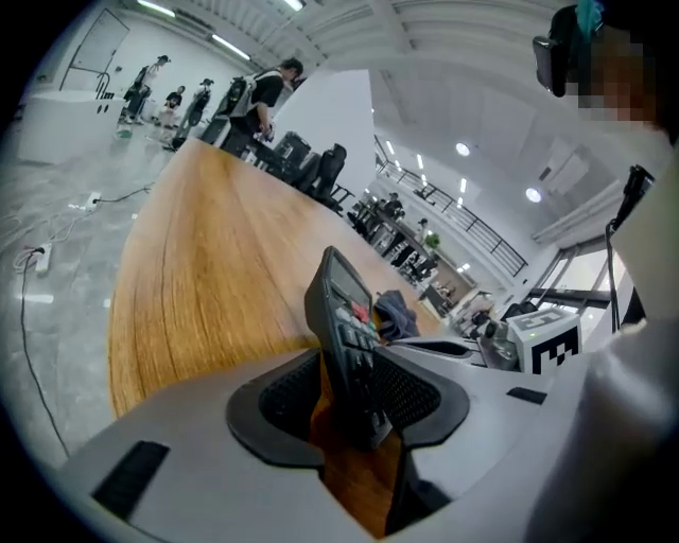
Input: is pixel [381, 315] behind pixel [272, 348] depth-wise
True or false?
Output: True
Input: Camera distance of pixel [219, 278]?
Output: 12.3 cm.
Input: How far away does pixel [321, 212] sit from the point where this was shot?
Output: The depth is 76.6 cm.
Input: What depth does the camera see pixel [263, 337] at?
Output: It's 11.4 cm away.
